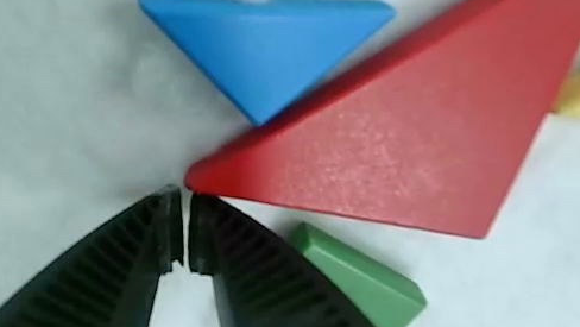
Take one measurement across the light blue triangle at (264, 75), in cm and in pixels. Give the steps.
Physical span ≈ 2.4 cm
Edge pixels: (263, 123), (266, 0)
Apparent span = sqrt((266 - 263)^2 + (123 - 0)^2) = 123 px
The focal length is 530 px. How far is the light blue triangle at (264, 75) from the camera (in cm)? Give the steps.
Distance = focal length * physical span / apparent span = 530 * 2.4 / 123 = 10.3 cm
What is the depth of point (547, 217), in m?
0.129
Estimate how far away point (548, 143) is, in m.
0.121
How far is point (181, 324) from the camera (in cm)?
13.9
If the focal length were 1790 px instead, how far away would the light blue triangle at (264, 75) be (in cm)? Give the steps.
Distance = focal length * physical span / apparent span = 1790 * 2.4 / 123 = 34.9 cm
